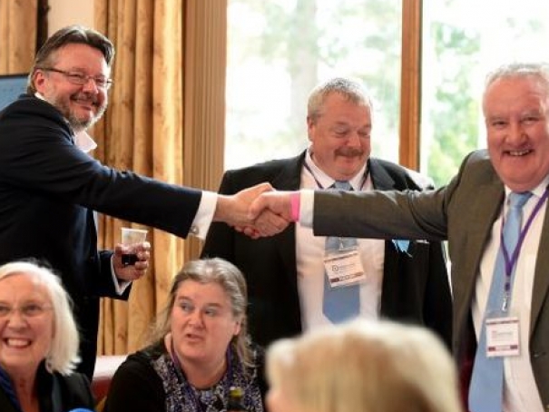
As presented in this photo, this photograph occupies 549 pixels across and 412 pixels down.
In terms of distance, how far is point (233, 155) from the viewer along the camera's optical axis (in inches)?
242

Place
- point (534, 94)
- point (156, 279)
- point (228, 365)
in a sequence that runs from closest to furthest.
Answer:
point (534, 94) < point (228, 365) < point (156, 279)

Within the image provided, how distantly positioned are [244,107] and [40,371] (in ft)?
11.3

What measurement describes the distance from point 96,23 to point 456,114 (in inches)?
84.5

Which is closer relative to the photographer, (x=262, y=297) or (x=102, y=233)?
(x=262, y=297)

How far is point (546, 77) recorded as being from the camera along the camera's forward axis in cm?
276

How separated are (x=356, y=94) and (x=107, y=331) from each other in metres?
3.00

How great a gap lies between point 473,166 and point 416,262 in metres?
0.76

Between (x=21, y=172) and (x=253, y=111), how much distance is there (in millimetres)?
2889

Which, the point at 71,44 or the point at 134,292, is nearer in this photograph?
the point at 71,44

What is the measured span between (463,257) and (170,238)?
3.18 m

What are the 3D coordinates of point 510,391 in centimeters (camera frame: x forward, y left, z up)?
(275, -59, -46)

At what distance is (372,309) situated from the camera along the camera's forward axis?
367 cm

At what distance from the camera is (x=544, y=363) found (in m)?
2.66

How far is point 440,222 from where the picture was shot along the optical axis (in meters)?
3.14

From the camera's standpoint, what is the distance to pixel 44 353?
2874 millimetres

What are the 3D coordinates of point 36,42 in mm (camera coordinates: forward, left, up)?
(6760, 1469, 1012)

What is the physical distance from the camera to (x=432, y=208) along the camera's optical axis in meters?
3.14

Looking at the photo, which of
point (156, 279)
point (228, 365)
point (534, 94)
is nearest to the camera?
point (534, 94)

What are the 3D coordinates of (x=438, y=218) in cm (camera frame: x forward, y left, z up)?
(313, -47, -3)

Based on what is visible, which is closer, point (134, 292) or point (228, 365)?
point (228, 365)

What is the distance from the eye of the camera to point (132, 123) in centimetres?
610

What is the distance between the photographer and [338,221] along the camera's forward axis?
3.28m
